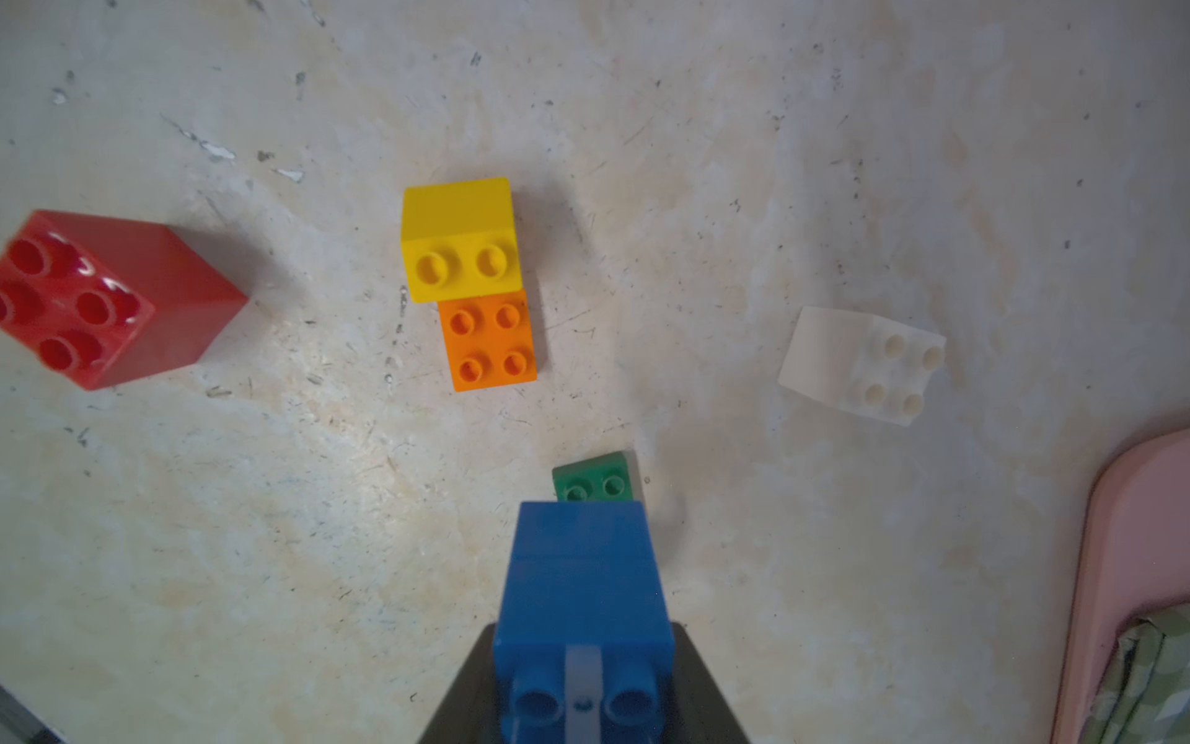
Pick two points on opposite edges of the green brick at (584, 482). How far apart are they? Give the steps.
Actual size ≈ 3.1 cm
Opposite edges: (555, 488), (629, 475)
Size in the image = sqrt((629 - 555)^2 + (488 - 475)^2) = 75 px
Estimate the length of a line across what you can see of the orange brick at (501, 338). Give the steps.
Actual size ≈ 3.0 cm
Opposite edges: (447, 349), (532, 333)
Size in the image = sqrt((532 - 447)^2 + (349 - 333)^2) = 86 px
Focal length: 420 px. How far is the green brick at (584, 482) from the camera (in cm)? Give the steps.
Distance = focal length * actual size / size in the image = 420 * 3.1 / 75 = 17.4 cm
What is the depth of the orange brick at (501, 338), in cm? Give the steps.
Distance = focal length * actual size / size in the image = 420 * 3.0 / 86 = 14.7 cm
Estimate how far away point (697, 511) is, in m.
0.20
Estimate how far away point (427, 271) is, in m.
0.12
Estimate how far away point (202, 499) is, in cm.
16.6
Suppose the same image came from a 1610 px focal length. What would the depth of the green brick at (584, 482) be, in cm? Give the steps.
Distance = focal length * actual size / size in the image = 1610 * 3.1 / 75 = 66.5 cm
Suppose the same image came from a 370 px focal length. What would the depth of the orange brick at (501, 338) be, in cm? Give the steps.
Distance = focal length * actual size / size in the image = 370 * 3.0 / 86 = 12.9 cm
